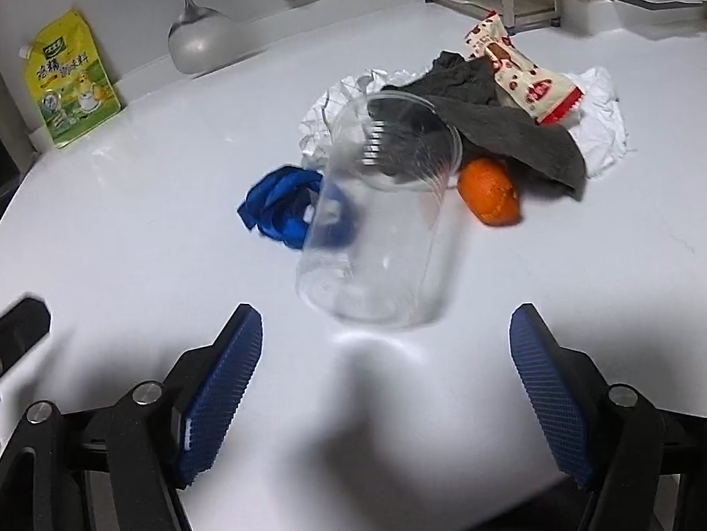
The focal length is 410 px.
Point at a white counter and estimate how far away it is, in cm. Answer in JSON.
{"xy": [118, 228], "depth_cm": 26.9}
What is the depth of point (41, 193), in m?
0.361
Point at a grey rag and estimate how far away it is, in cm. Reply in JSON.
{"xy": [510, 136], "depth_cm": 17.8}
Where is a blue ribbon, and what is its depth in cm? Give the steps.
Position in the image: (279, 202)
Edges: (267, 237), (290, 164)
Span in pixels = √((290 − 267)² + (237 − 164)²) = 77 px
Real span ≈ 4.3 cm
Distance = focal length × real span / span in pixels = 410 × 4.3 / 77 = 22.9 cm
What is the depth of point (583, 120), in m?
0.242
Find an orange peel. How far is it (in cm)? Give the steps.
Position in the image: (488, 192)
Edges: (473, 160), (505, 227)
Span in pixels = √((505 − 473)² + (227 − 160)²) = 74 px
Real span ≈ 3.8 cm
Distance = focal length × real span / span in pixels = 410 × 3.8 / 74 = 21.1 cm
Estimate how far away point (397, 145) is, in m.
0.182
